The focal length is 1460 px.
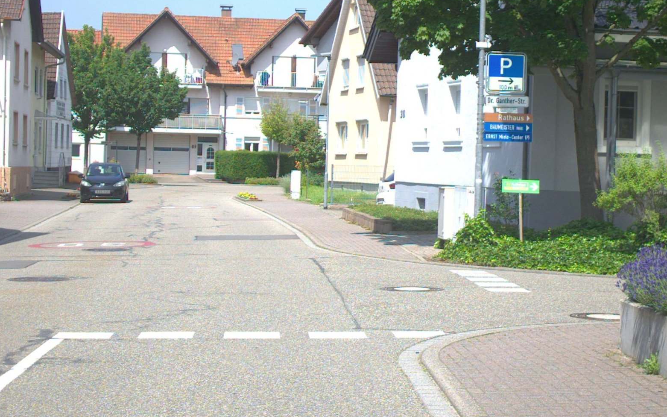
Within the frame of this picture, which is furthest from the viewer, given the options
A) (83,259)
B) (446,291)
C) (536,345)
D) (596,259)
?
(83,259)

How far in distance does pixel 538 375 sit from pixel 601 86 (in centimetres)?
1537

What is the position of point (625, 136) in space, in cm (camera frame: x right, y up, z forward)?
(542, 133, 2720)

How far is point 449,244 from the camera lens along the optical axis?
25580 millimetres

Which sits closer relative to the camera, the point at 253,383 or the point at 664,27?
the point at 253,383

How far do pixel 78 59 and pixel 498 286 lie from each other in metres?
55.6

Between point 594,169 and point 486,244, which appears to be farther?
point 594,169

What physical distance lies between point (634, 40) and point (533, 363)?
66.8 ft

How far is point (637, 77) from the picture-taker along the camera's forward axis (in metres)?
27.4

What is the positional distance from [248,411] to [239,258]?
14085mm

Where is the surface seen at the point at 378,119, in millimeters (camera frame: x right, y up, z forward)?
(1884, 3725, 61581)

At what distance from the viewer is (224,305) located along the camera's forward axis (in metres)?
15.6

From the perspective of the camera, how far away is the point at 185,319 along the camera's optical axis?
46.5 ft

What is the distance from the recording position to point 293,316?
1452 centimetres

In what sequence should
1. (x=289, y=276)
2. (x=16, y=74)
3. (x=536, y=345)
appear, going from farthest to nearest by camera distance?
(x=16, y=74) → (x=289, y=276) → (x=536, y=345)

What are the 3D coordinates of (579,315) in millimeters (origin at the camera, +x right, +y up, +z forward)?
(2530, -1096, 15097)

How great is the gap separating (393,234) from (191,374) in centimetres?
1909

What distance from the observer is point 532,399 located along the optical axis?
9.35 meters

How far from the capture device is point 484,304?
1592 cm

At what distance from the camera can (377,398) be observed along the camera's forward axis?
9.50 m

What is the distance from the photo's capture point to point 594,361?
11.1 m

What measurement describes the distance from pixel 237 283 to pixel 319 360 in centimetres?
712

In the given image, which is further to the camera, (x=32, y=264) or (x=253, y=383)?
(x=32, y=264)
